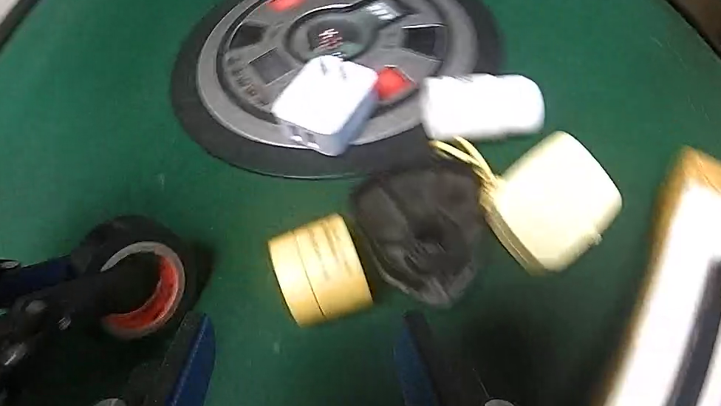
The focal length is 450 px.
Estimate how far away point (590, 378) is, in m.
0.16
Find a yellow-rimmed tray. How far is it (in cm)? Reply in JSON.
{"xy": [687, 182], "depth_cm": 16.6}
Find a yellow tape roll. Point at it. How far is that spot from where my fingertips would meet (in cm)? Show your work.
Where the fingertips would meet: pixel (302, 334), depth ≈ 12.9 cm
Yellow tape roll: pixel (321, 270), depth ≈ 18.1 cm
Ahead = object depth - fingertip depth = 18.1 - 12.9 = 5.2 cm
Right of the fingertips ≈ 0.8 cm
Down from the fingertips ≈ -1.2 cm
Distance = √(ahead² + right² + down²) = √(5.2² + 0.8² + (-1.2)²) = 5.4 cm
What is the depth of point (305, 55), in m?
0.29
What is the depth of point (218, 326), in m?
0.20
